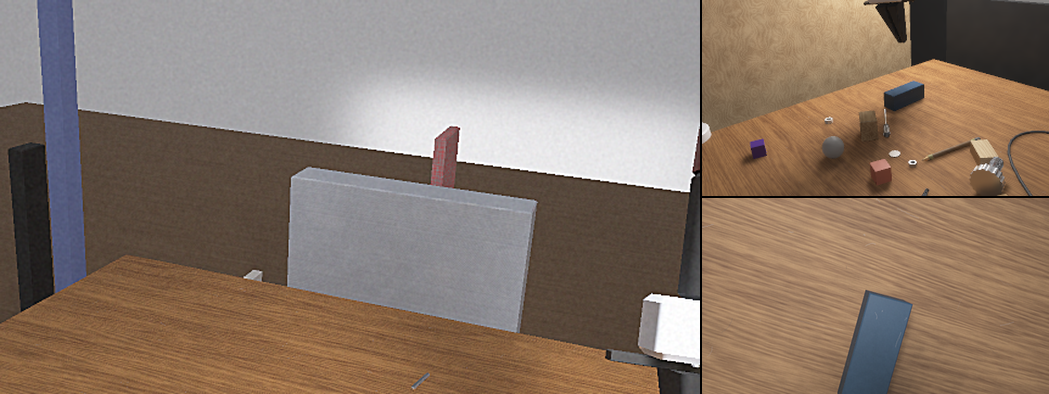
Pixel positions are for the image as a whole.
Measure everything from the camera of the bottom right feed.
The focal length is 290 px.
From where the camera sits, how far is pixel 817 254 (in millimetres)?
247

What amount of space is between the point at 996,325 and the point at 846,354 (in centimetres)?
14.2

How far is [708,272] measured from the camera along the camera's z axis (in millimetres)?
237

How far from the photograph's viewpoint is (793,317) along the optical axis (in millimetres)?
249

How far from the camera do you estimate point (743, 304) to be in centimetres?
24.3

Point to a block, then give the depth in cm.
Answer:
(872,353), 22.2 cm

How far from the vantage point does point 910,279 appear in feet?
0.85

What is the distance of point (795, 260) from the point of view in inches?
9.66

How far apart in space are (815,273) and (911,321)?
0.10 metres

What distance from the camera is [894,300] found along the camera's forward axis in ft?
0.72

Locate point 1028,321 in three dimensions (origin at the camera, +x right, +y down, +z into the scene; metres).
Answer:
(0.142, 0.024, 0.276)

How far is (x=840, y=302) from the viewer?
25.3 cm

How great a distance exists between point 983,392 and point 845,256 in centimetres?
18.2

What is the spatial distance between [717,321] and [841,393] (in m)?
0.12

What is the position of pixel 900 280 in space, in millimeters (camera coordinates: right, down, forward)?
(22, -14, 258)
